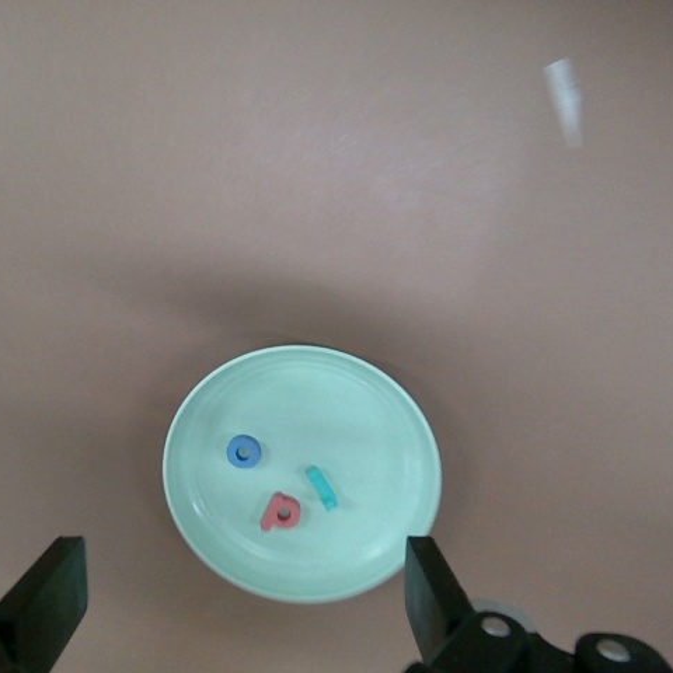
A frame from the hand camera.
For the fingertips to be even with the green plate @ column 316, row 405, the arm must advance 9 inches.
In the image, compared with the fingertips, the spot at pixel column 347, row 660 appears lower.
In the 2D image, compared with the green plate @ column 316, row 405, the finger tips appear lower.
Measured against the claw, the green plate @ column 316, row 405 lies right.
